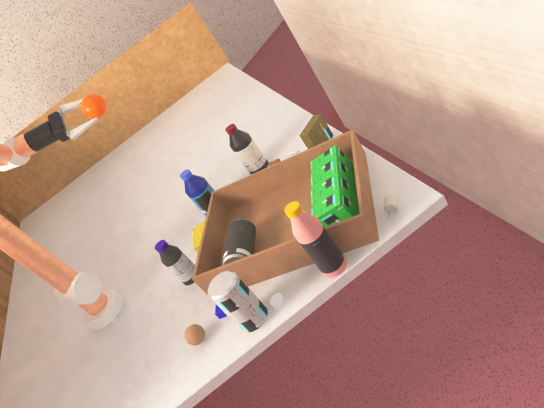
### is the ball at (194, 334) closer than 63 centimeters to the camera
Yes or no?
No.

### I'd like the distance from the camera to the can at (239, 241). Give it in centimeters. No need to be exact. Use a full sentence.
The can at (239, 241) lies at roughly 112 centimeters from the camera.

### Quick one: the spot at pixel (330, 161) or the spot at pixel (202, 190), which is farther out from the camera? Use a full sentence.
Of the spot at pixel (202, 190) and the spot at pixel (330, 161), the more remote from the camera is the spot at pixel (202, 190).

### What's the camera depth reading for the bottle at (246, 149) (centimeters)? No need to be exact. Use a full sentence.
The camera is separated from the bottle at (246, 149) by 136 centimeters.

### What's the depth of the spot at pixel (113, 86) in this frame (centimeters)? No need to be exact. Use a full sentence.
Seen from the camera, the spot at pixel (113, 86) lies at a depth of 211 centimeters.

### Camera distance of the spot at pixel (366, 215) (centimeters)? No need to be exact. Use a full sentence.
From the viewpoint of this photo, the spot at pixel (366, 215) is 97 centimeters away.

### How far apart are the bottle at (246, 149) and the can at (239, 241) in real space, point to point (centimeters)? No need to be exact. Use a full sentence.
As the crow flies, the bottle at (246, 149) to the can at (239, 241) is 33 centimeters.

### I'd like the distance from the camera to the spot at pixel (79, 274). Give it in centimeters. No need to be exact. Use a full sentence.
Measured from the camera, the spot at pixel (79, 274) is 123 centimeters away.

